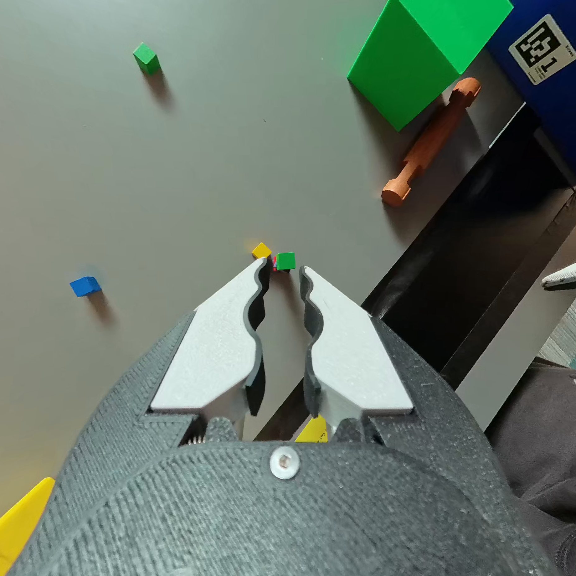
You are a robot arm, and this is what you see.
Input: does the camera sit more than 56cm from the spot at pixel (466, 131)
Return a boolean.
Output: False
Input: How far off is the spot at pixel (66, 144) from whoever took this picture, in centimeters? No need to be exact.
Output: Around 17cm.
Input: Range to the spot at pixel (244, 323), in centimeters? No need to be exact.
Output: Around 9cm.
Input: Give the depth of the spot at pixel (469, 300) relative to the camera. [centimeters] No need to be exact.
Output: Around 23cm.
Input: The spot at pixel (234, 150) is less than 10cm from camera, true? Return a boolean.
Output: False
